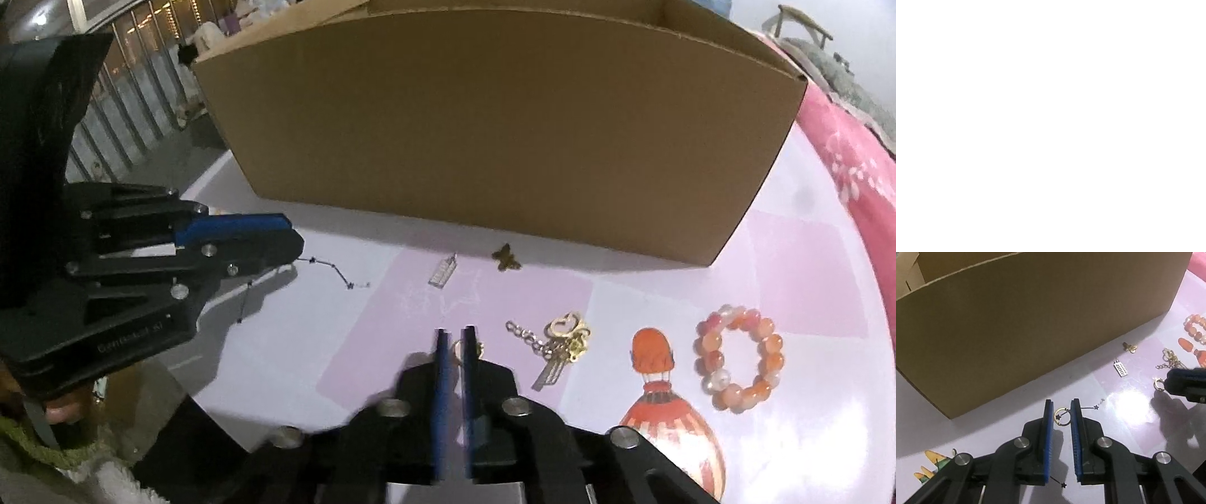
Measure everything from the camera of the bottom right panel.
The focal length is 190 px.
[request] Measured from the camera, is the open cardboard box seen at <1028, 300> farther than the gold moon-and-star earring seen at <1063, 416>?
[reply] No
[request] From the camera's point of view, which is nearer: the spot at pixel <974, 294> or the spot at pixel <984, 328>?
[reply] spot at pixel <974, 294>
[request] How far is the spot at pixel <974, 294> away from the open cardboard box seen at <1028, 300>? (in cm)
[reply] 3.2
[request] Find the distance between the spot at pixel <1190, 470> and the camera. (in cm)
[reply] 11.7
[request] Length of the straight line joining the gold moon-and-star earring seen at <1063, 416> and the spot at pixel <1117, 425>? (in cm)
[reply] 4.5
